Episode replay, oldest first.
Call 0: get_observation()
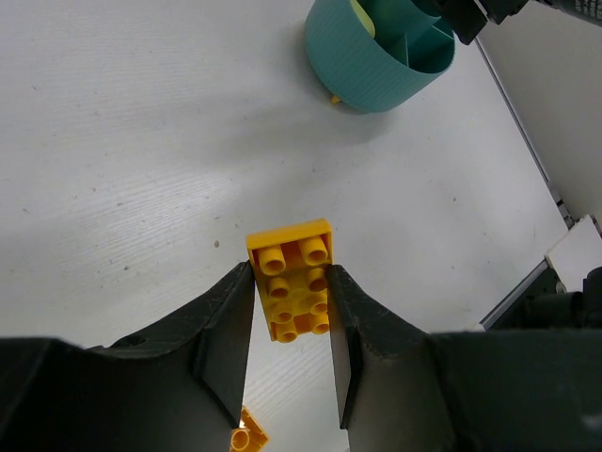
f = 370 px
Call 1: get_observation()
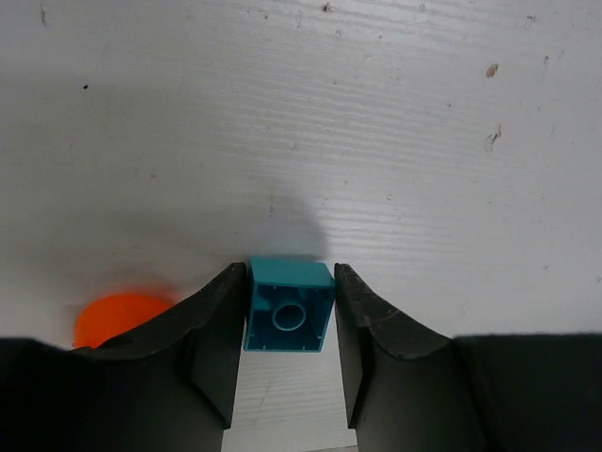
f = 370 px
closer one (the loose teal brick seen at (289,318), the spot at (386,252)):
loose teal brick seen at (289,318)
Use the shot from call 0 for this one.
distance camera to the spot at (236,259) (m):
0.310
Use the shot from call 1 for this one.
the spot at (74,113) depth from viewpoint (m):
0.116
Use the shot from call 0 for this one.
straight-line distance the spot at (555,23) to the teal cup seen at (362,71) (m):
0.479
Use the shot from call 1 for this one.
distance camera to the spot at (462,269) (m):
0.179
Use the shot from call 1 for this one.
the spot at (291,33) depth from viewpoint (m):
0.121
